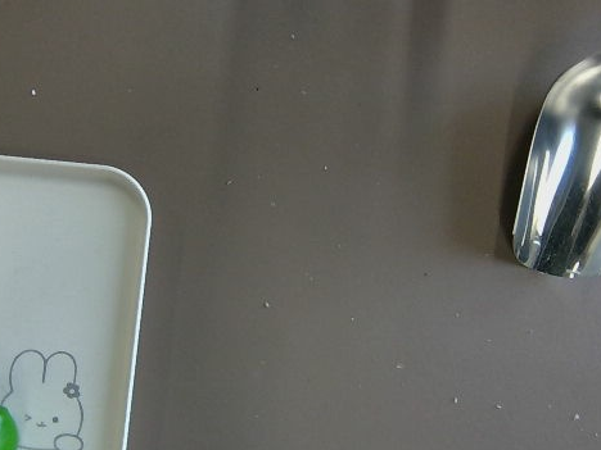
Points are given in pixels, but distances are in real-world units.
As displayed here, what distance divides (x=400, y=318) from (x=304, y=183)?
11.0cm

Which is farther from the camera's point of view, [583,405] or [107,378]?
[583,405]

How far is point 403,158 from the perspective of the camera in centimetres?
40.6

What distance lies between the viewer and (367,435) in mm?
393

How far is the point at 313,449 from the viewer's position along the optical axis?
0.39 meters

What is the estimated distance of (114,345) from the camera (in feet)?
1.25

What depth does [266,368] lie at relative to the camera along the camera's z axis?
0.39 metres

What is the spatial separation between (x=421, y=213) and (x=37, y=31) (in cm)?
28.7

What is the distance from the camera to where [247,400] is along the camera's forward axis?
387 millimetres

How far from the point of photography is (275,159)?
1.307ft

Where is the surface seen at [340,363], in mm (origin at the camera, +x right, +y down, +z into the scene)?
(26, 91, 394)

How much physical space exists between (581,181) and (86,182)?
32.1 cm

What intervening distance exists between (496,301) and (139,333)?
0.24 metres

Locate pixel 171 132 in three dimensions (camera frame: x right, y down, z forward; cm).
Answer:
(-8.7, -6.2, 39.4)

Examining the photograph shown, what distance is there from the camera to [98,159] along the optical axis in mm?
389

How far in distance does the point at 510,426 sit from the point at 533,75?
9.36 inches

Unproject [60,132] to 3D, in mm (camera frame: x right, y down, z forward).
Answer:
(-160, -62, 388)

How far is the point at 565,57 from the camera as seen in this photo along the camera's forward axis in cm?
41.8

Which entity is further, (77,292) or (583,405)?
(583,405)

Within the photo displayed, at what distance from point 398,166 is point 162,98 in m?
0.17
